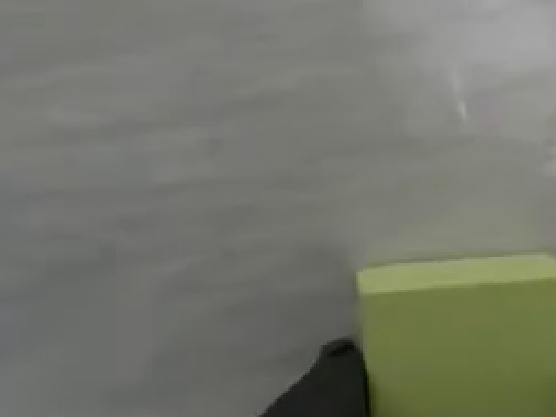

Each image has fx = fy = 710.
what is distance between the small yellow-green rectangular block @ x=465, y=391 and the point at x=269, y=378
2.9 centimetres
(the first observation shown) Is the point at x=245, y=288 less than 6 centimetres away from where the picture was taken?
no
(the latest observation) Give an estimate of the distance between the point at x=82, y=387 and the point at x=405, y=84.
6.2 centimetres
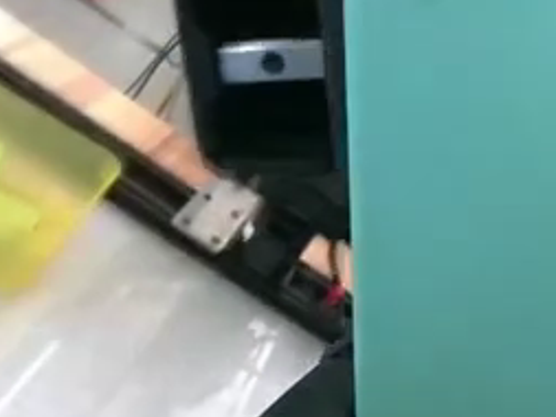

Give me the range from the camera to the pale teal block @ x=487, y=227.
7.3 centimetres
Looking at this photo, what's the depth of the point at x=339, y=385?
8.9 centimetres
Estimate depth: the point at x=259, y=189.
66.3 centimetres
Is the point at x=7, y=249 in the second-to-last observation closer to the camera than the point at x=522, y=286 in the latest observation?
no
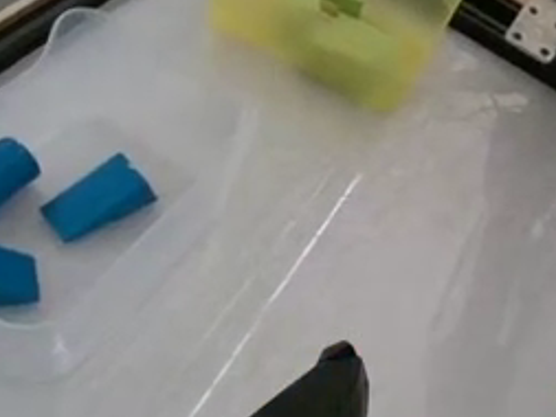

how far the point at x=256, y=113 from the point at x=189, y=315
17.9 centimetres
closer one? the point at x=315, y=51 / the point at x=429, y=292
the point at x=429, y=292
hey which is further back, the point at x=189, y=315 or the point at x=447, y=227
the point at x=447, y=227
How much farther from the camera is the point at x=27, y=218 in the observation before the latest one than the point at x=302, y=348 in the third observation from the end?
41.7 centimetres
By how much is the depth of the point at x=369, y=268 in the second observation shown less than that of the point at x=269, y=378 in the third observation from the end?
2.7 centimetres
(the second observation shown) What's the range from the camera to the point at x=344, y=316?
64.8 centimetres
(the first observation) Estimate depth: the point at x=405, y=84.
9.8 centimetres
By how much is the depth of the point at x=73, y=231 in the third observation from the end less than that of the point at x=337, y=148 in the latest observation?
44.6 centimetres
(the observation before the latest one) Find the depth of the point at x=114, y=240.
61.0 centimetres
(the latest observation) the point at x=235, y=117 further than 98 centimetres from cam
no
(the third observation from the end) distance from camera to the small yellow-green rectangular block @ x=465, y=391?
9.1 centimetres
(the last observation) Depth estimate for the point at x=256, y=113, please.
55.4 centimetres
